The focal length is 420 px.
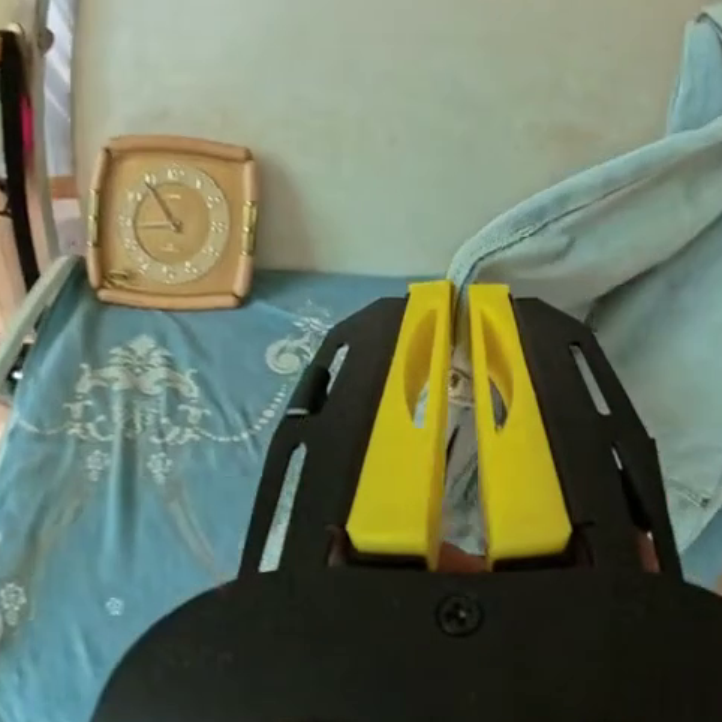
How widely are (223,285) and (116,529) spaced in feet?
2.329

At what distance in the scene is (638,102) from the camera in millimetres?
1109

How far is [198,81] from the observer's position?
932 mm

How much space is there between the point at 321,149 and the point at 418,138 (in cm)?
29.4

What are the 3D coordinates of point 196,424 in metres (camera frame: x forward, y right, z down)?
(0.852, -0.340, 0.135)

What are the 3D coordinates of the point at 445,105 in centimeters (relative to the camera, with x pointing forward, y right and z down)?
(107.5, 22.4, -75.2)

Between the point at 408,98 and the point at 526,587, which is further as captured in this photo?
the point at 408,98

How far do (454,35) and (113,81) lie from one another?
0.961m

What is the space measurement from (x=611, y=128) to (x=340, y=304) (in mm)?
1164

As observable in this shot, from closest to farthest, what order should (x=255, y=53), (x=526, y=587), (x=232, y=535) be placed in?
1. (x=526, y=587)
2. (x=232, y=535)
3. (x=255, y=53)

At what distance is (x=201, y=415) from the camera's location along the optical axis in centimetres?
86.9

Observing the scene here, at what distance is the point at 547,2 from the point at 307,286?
1.156 metres

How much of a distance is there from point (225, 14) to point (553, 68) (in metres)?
0.997

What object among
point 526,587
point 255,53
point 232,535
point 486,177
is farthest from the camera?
point 486,177

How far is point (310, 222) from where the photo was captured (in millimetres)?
1252

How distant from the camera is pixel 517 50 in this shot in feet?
3.184

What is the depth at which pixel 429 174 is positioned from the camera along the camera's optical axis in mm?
1215

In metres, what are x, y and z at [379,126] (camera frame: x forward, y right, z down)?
(1.095, 0.031, -0.670)

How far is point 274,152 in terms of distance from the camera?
1.093m

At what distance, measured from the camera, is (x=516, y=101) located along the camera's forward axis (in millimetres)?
1086

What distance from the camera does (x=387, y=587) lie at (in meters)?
0.057

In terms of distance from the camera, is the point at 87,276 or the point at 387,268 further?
the point at 387,268

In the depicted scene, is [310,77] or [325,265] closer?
[310,77]
